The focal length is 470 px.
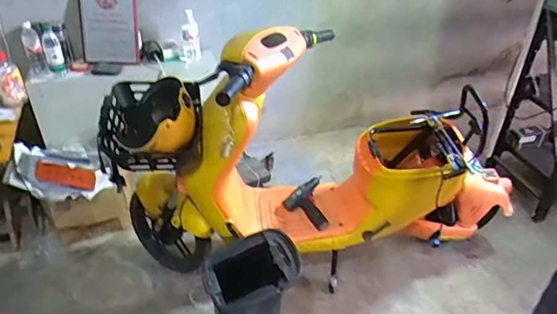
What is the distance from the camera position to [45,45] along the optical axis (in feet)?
6.21

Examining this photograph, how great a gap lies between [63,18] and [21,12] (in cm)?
15.7

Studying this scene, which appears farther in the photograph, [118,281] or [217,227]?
[118,281]

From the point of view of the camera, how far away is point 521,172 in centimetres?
239.9

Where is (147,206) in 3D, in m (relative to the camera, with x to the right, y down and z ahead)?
(-0.492, 0.187, 1.757)

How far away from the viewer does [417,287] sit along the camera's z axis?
188.2 cm

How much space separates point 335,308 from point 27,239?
4.383 ft

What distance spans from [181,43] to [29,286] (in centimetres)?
119.0

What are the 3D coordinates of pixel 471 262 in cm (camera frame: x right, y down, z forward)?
(82.1, 44.8, 198.5)

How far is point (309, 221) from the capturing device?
1.81 meters

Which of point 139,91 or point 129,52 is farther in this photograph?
point 129,52

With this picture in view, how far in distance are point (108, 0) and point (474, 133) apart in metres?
1.56

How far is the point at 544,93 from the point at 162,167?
205.2 cm

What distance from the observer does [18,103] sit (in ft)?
6.22

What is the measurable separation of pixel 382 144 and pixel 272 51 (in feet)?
2.29

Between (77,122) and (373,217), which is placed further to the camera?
(77,122)

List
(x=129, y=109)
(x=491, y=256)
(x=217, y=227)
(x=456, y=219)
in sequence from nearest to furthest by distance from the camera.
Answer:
(x=129, y=109)
(x=217, y=227)
(x=456, y=219)
(x=491, y=256)

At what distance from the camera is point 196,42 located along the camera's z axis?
6.986ft

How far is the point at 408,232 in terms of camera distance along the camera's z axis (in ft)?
5.97

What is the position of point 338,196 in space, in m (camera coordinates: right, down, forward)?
(0.237, 0.158, 1.855)

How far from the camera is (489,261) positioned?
200.5cm

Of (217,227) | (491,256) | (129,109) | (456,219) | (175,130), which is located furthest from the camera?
(491,256)

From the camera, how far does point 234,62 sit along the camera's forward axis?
1164mm
